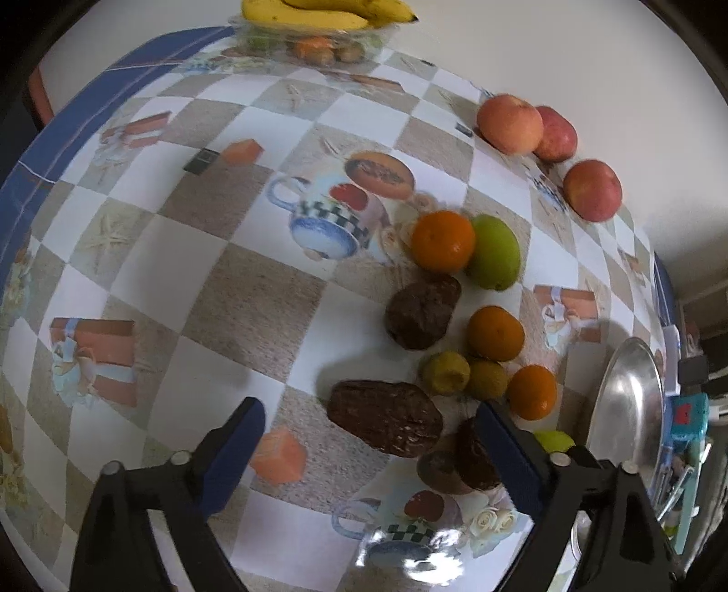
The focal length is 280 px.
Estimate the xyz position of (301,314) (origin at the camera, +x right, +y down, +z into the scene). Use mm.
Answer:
(-37, -3, 149)

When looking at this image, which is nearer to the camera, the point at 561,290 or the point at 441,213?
the point at 441,213

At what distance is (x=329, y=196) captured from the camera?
169 mm

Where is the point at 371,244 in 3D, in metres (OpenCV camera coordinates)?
(0.001, -0.047, 0.169)

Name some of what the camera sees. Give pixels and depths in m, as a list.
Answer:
- dark brown avocado (384, 424): 0.120 m
- green fruit (495, 252): 0.153 m

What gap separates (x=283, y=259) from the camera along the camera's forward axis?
154 mm

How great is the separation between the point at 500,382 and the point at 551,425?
0.279 feet

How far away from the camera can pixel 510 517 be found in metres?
0.147

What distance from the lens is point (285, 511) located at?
4.69 inches

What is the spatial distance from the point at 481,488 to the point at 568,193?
312mm

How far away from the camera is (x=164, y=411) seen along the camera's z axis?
0.116 metres

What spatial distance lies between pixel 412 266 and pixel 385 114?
0.504 ft

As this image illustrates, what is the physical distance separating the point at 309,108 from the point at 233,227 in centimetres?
13.1

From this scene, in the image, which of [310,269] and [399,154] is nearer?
[310,269]

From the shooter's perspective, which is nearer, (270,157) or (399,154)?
(270,157)

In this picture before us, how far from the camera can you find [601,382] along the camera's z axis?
6.47 inches

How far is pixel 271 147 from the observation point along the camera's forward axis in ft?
0.551

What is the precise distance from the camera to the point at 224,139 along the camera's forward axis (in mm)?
161
